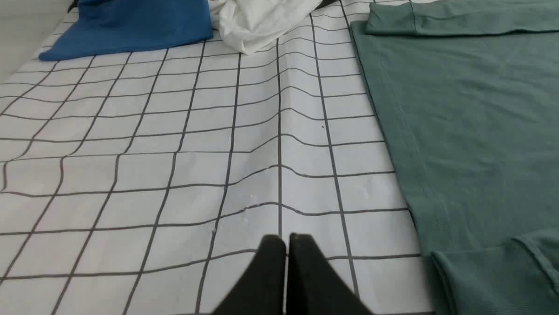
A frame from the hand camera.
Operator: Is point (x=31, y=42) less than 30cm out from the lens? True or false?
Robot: false
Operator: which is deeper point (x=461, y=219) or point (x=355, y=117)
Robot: point (x=355, y=117)
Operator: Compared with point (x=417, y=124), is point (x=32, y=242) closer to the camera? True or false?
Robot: true
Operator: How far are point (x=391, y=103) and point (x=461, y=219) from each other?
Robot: 15cm
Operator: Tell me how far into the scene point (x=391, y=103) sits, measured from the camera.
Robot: 40cm
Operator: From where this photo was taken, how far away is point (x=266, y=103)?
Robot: 42cm
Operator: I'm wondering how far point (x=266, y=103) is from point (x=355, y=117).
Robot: 9cm
